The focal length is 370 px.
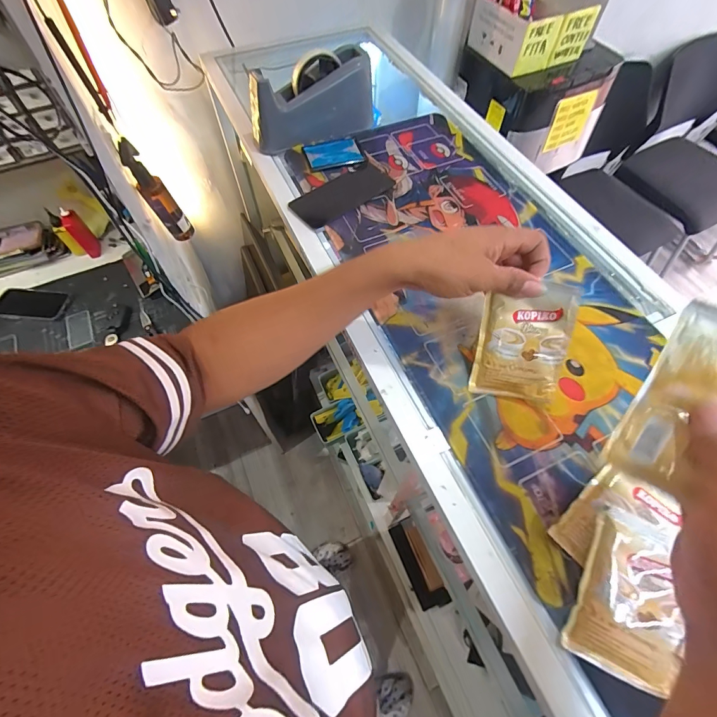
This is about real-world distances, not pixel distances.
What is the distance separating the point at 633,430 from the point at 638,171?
1.817 meters

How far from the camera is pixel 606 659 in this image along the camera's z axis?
29.0 centimetres

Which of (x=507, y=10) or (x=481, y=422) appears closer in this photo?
(x=481, y=422)

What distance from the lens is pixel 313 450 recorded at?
1390 millimetres

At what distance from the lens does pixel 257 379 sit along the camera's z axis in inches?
15.26

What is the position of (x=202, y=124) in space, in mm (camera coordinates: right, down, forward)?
(-357, -534, 854)

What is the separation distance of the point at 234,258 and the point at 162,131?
35.3 centimetres

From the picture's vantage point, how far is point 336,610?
0.345 meters

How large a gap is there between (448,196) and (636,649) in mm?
545

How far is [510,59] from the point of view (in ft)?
2.630

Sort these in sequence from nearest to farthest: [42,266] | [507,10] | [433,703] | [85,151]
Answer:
1. [85,151]
2. [507,10]
3. [42,266]
4. [433,703]

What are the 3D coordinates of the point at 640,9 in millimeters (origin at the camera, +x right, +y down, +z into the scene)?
(952, -1181, 1267)

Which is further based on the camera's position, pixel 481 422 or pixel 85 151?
pixel 85 151

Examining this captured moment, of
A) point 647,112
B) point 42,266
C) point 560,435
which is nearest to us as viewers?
point 560,435

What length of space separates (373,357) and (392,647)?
1.110 m

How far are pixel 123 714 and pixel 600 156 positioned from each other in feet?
6.547

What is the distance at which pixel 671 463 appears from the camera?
24.8 cm

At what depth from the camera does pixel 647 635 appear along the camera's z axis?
0.963ft

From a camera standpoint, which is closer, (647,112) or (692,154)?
(647,112)

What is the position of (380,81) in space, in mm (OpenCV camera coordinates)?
(54, -663, 895)

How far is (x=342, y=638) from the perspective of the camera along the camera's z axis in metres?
0.326

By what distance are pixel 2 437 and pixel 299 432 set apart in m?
1.227

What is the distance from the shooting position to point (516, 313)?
1.229 feet
